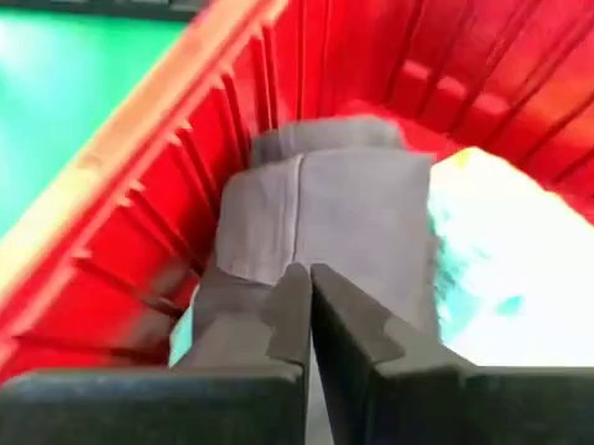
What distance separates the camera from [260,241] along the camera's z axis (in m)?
0.177

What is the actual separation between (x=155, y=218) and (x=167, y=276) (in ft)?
0.153

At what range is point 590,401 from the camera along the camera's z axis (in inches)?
1.44

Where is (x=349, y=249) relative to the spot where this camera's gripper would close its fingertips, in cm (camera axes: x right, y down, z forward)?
(2.0, -0.8, 6.3)

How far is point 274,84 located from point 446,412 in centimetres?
19.5

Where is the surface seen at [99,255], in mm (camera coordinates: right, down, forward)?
(-78, 13, 152)

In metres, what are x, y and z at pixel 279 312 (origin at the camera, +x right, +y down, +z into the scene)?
(-0.004, 0.017, 0.076)

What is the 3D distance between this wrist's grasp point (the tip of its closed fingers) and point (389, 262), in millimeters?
76

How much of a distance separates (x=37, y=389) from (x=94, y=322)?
0.156m

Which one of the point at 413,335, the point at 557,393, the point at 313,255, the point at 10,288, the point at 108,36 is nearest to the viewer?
the point at 557,393

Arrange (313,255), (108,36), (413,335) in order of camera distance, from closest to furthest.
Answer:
(413,335) < (313,255) < (108,36)

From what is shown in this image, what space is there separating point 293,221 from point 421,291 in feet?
0.223

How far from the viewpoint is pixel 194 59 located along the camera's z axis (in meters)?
0.159

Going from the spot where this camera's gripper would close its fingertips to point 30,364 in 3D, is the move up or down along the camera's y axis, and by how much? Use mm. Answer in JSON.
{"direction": "down", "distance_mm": 35}

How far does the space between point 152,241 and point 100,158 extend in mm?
53

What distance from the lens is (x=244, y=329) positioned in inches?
2.72

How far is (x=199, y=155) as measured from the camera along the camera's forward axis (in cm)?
18.2

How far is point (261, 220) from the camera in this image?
0.179m

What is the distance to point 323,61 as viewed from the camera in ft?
0.859

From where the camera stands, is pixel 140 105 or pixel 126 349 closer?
pixel 140 105

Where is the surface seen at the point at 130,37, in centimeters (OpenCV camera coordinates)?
(-18.0, -20.0, 42.1)

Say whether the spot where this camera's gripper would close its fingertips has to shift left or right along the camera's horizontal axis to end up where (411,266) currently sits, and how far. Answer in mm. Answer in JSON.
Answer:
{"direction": "right", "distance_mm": 48}

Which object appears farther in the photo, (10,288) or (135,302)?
(135,302)

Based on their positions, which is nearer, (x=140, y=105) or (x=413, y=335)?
(x=413, y=335)

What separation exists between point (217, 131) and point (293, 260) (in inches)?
2.80

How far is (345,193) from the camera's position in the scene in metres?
0.175

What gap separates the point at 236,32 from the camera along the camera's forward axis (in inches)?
6.67
